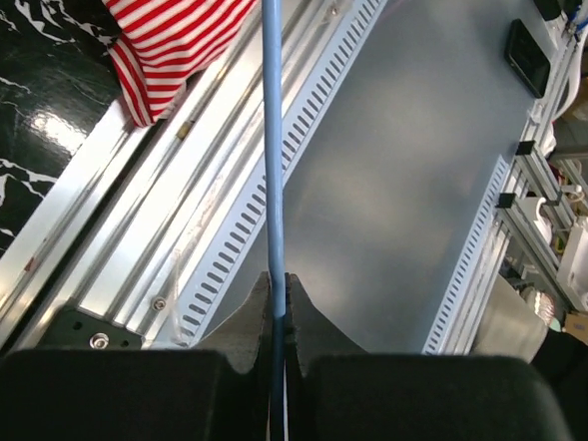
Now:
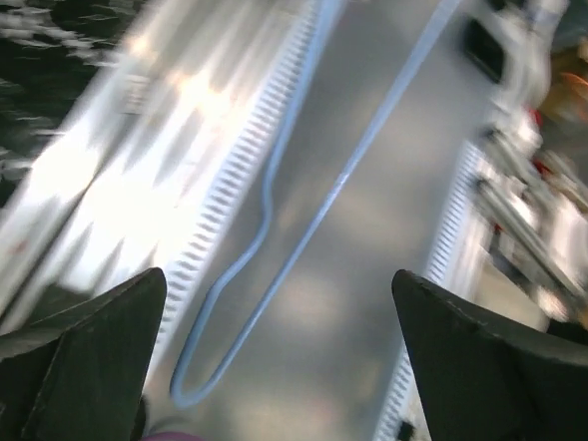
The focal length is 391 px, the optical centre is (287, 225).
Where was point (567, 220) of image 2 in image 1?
[582, 237]
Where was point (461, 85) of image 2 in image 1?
[496, 93]
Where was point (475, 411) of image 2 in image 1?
on the gripper
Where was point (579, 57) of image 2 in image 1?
out of view
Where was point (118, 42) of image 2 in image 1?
hidden
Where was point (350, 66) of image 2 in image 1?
[390, 69]
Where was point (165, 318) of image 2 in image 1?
[183, 339]
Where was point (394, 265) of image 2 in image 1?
[414, 282]
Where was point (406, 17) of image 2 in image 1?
[450, 17]
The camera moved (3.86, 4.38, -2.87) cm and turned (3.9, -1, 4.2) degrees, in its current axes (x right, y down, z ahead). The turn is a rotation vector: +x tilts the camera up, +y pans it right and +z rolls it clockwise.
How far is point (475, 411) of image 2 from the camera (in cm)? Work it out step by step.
Same point in image 1: it moves with the camera, so can't triangulate
Depth: about 8.6 cm
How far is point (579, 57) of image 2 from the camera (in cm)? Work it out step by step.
Same point in image 1: out of view, so can't triangulate
Depth: about 207.0 cm
